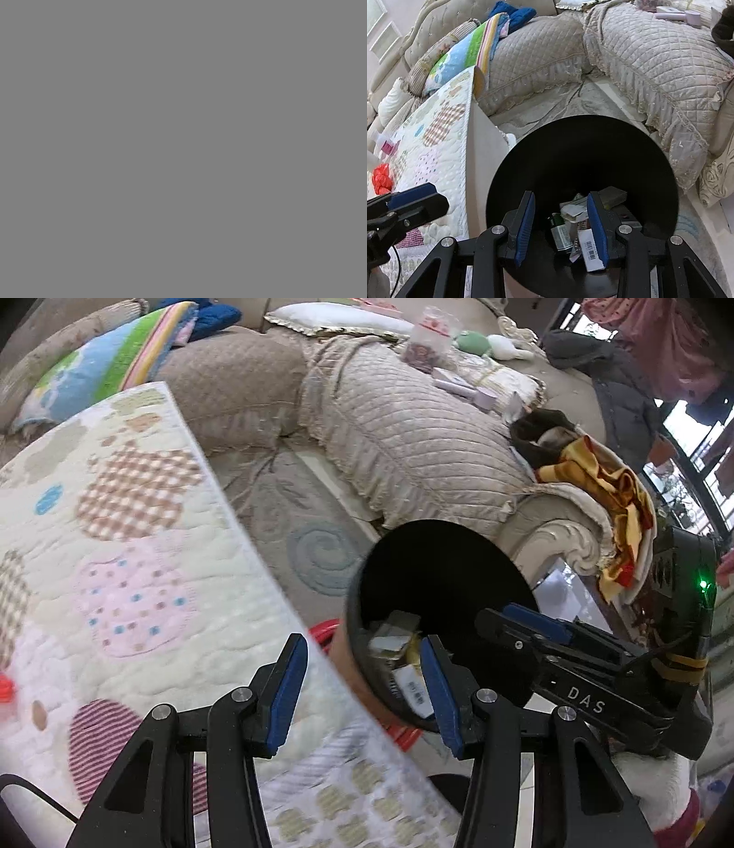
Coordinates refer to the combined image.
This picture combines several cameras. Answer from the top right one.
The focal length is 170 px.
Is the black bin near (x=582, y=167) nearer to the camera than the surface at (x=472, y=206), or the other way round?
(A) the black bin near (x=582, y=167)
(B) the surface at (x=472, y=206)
(B)
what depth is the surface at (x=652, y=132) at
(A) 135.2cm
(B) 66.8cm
(B)
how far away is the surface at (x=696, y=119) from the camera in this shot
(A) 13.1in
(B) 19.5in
(A)
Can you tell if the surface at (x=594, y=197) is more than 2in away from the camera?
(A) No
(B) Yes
(B)
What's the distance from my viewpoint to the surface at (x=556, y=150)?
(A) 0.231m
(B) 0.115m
(A)
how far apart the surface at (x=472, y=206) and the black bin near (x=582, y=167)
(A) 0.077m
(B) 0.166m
(B)
